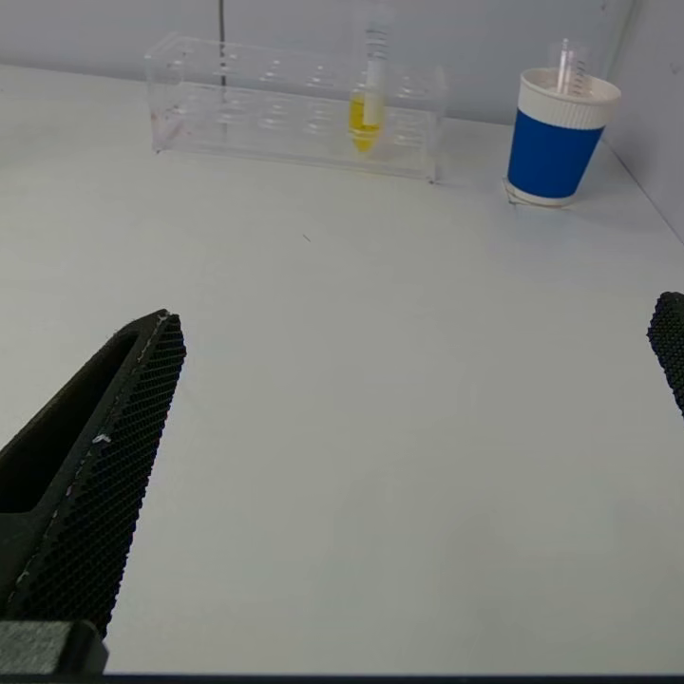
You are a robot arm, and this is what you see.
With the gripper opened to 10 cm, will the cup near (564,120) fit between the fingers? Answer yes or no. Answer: Yes.
